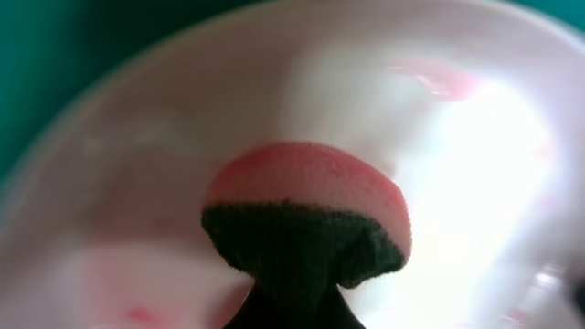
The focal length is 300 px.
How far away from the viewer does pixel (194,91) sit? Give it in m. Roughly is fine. 0.07 meters
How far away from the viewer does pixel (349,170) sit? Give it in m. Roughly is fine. 0.08 meters
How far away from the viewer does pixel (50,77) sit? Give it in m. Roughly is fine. 0.07 meters
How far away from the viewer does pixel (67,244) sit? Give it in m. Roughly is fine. 0.08 meters
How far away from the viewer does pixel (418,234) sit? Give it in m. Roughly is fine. 0.09 meters
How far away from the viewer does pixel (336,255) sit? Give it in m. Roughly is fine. 0.08 meters
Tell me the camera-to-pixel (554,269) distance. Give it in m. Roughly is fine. 0.10 meters
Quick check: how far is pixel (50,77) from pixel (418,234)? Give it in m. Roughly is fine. 0.11 meters
